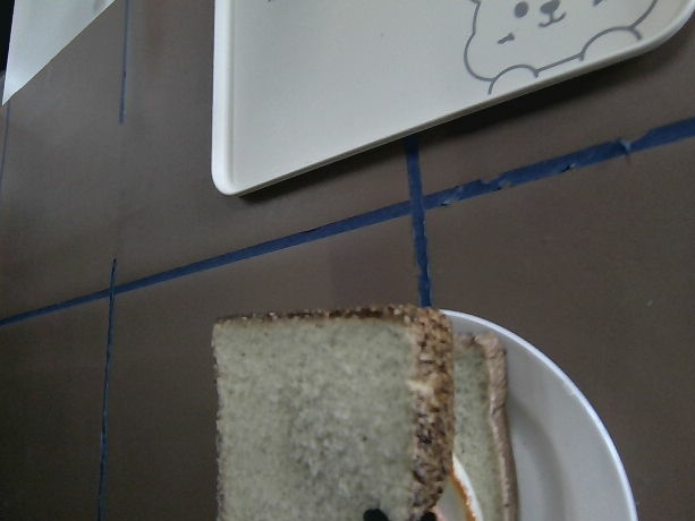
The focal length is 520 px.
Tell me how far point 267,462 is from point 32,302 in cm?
71.4

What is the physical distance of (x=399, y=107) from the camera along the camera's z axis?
364mm

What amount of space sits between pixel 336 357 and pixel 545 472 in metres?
0.16

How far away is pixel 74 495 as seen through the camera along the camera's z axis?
1.874 feet

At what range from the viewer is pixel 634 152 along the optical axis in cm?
26.2

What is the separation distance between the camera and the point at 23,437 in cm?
67.6

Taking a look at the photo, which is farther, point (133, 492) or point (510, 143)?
point (133, 492)

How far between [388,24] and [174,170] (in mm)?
277

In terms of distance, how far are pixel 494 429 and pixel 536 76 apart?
19.9 cm

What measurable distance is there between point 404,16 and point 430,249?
176 mm

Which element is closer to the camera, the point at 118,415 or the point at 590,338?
the point at 590,338

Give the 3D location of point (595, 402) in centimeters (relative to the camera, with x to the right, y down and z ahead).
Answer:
(12.1, 6.9, 25.3)

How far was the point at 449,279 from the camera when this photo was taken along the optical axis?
0.32 meters

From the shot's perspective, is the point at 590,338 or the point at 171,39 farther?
the point at 171,39

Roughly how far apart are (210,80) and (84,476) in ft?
1.44

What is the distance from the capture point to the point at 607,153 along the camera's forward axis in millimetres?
270

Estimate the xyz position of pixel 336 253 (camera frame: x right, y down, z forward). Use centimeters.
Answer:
(-0.8, -0.5, 38.1)

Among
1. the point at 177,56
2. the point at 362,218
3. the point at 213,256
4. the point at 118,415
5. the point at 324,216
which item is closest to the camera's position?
the point at 362,218

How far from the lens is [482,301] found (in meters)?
0.30

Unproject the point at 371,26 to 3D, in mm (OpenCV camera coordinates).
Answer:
(18, -177, 395)

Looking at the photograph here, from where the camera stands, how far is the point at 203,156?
51.5 cm

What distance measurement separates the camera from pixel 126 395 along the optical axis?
0.54m

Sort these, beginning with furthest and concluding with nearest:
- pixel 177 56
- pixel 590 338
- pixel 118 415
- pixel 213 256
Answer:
1. pixel 177 56
2. pixel 118 415
3. pixel 213 256
4. pixel 590 338
